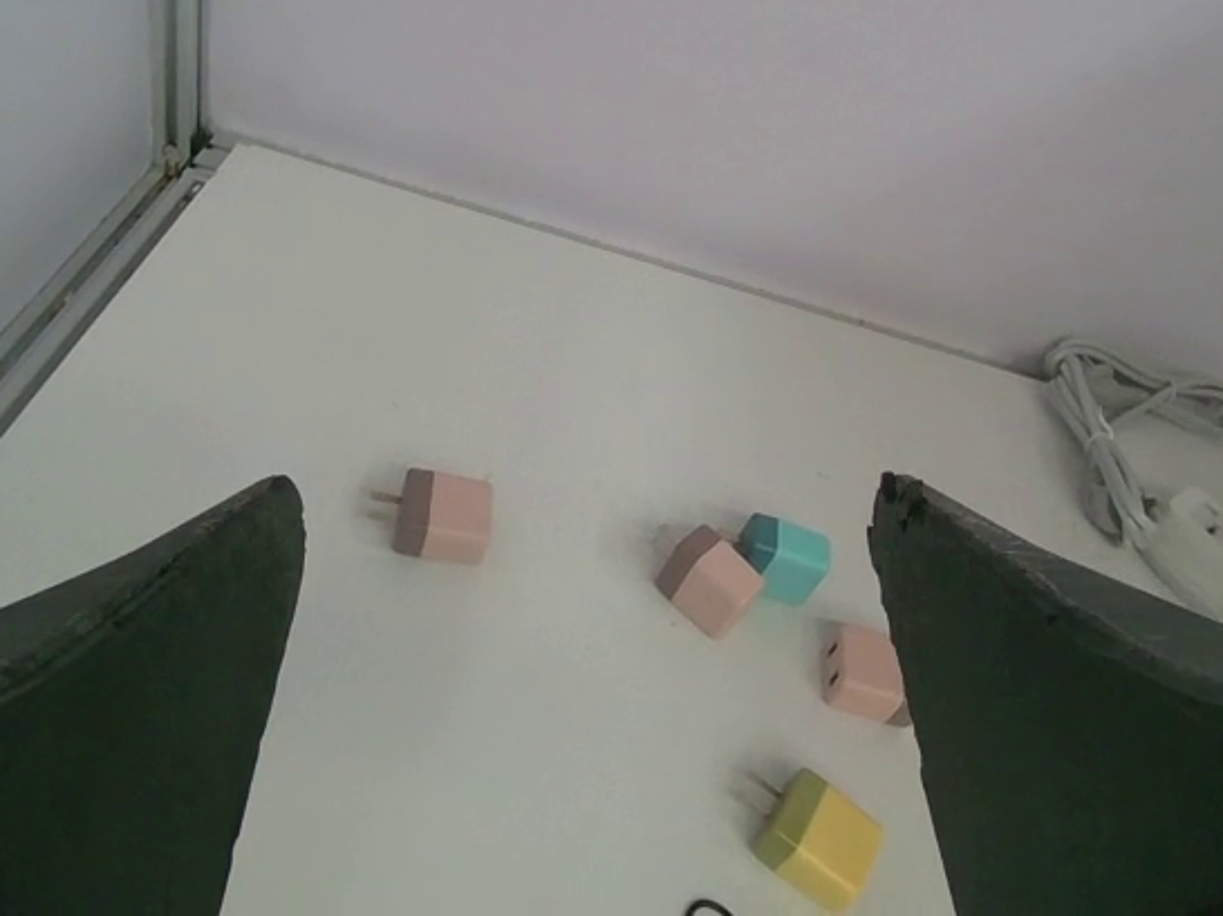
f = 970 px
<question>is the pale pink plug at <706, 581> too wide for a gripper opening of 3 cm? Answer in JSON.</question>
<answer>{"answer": true}</answer>
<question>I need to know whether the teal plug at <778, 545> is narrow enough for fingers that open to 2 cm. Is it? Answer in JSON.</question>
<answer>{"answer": false}</answer>
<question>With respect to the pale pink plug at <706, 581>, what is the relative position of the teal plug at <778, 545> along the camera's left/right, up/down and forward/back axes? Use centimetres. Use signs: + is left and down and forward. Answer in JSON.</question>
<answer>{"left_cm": -4.1, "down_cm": -1.5, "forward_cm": 2.1}</answer>
